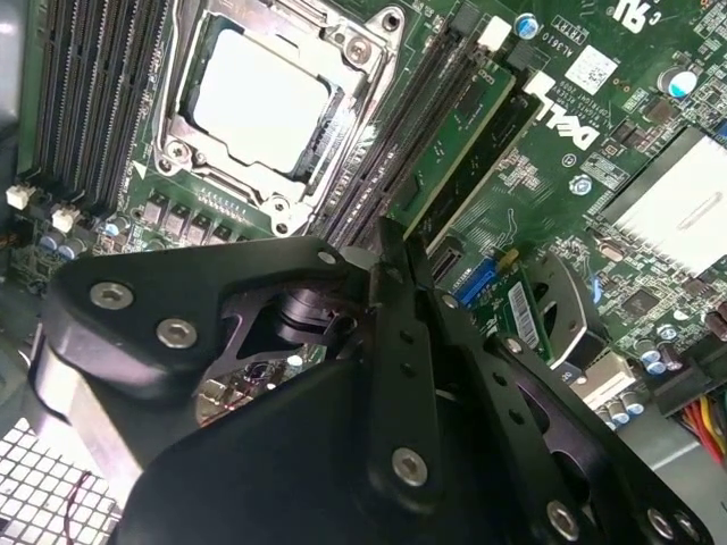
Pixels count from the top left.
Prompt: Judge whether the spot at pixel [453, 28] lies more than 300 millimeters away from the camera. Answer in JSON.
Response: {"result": false}

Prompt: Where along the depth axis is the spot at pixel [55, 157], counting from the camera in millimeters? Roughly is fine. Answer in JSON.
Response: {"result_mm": 196}

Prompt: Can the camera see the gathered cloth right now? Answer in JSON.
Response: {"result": false}

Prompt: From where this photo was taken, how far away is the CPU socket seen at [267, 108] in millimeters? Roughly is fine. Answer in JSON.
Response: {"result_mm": 166}

